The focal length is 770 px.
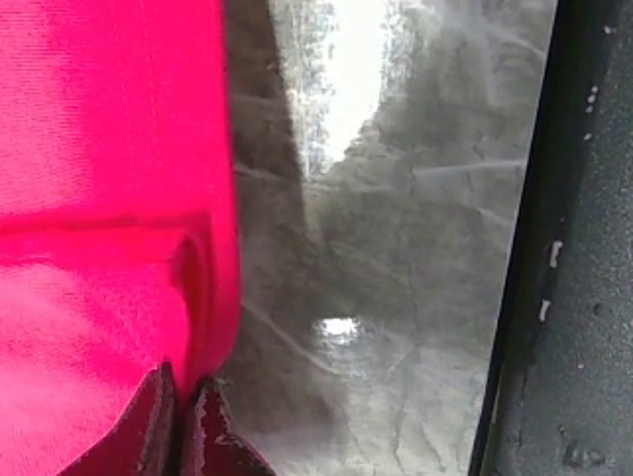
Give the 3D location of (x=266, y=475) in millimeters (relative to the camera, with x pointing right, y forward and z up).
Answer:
(-6, 92, -29)

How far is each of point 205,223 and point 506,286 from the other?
5.8cm

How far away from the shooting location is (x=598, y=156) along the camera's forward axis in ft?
0.422

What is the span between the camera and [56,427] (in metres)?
0.188

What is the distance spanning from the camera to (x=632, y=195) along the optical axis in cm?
12.9

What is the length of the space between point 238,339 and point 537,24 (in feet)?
0.277

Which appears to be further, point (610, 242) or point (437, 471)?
point (437, 471)

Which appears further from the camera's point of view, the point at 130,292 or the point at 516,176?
the point at 130,292

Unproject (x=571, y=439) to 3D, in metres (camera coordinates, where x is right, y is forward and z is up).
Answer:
(0.048, 0.149, -0.038)

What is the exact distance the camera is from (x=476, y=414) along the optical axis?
15.6 centimetres

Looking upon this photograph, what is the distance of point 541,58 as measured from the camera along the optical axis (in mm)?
127

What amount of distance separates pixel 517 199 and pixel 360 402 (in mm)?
54

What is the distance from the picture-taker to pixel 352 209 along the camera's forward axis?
146 millimetres

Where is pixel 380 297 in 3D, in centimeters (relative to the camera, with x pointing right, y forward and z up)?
(1.2, 15.2, -1.2)

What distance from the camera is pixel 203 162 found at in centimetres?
14.8

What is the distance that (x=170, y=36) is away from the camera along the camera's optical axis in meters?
0.140

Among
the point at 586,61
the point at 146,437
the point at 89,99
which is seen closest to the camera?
the point at 146,437

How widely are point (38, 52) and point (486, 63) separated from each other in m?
0.085

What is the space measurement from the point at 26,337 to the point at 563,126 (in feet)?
0.413

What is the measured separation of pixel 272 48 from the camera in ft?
0.453

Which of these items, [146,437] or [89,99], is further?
[89,99]

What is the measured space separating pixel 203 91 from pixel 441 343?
0.066 metres

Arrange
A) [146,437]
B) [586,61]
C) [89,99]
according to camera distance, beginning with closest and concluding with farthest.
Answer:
[146,437]
[586,61]
[89,99]
